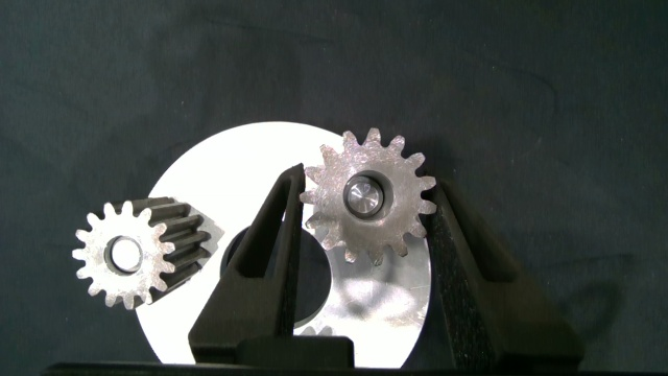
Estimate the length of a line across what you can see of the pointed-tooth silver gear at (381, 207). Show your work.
Actual size: about 3.7 cm
Endpoints: (322, 158), (415, 236)
Size in pixels = sqrt((415 - 322)^2 + (236 - 158)^2) = 121 px
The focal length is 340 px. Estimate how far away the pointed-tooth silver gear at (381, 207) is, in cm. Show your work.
Distance from the camera = focal length * actual size / size in pixels = 340 * 3.7 / 121 = 10.4 cm
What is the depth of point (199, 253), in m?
0.15
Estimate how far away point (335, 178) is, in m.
0.10
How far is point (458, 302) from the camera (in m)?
0.09
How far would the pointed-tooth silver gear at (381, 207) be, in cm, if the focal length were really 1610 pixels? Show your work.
Distance from the camera = focal length * actual size / size in pixels = 1610 * 3.7 / 121 = 49.2 cm
